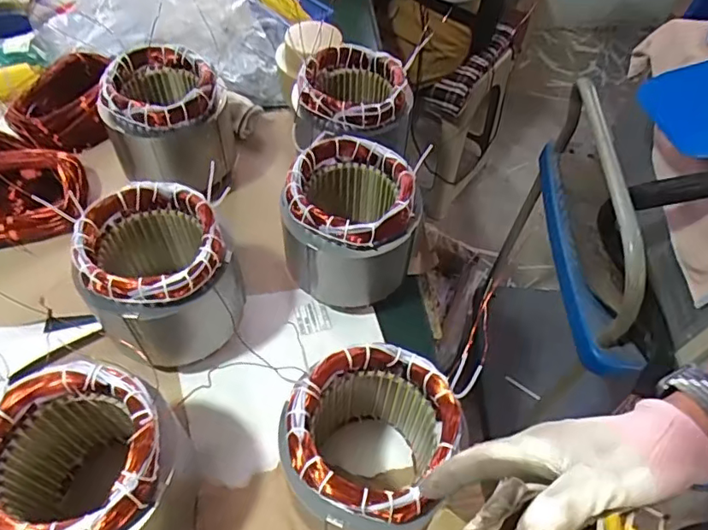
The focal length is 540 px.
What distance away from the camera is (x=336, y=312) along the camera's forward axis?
0.671 metres

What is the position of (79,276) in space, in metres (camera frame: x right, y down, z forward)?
(-0.257, 0.011, 0.504)

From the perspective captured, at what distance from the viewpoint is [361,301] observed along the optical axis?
2.135 feet

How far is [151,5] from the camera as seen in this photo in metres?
0.855

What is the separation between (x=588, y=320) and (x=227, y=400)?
1.783ft

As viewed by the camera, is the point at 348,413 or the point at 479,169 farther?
the point at 479,169

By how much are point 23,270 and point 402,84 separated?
0.547 metres

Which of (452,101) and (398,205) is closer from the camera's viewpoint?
(398,205)

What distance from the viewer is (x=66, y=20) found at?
91.7 cm

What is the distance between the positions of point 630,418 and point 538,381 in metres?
1.026

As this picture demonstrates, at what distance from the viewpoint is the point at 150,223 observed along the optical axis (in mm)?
586

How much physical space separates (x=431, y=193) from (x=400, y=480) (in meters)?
1.377

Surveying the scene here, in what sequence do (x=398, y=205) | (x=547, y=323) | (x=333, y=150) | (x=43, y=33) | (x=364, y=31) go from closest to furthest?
(x=398, y=205), (x=333, y=150), (x=43, y=33), (x=364, y=31), (x=547, y=323)

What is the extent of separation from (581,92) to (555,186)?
166mm

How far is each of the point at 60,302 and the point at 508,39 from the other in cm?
159.1

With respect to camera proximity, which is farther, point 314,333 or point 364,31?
point 364,31

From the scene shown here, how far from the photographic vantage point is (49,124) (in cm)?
80.3

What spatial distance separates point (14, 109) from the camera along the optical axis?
2.575 feet

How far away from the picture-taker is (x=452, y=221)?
189.3 centimetres

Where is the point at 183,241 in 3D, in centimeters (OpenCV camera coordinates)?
(-19.5, -2.7, 61.4)

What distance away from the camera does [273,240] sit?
0.730 metres

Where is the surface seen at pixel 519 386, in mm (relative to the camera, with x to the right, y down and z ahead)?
(405, 298, 1314)

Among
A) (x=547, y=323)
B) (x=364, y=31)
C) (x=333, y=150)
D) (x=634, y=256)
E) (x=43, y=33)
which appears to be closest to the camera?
(x=333, y=150)
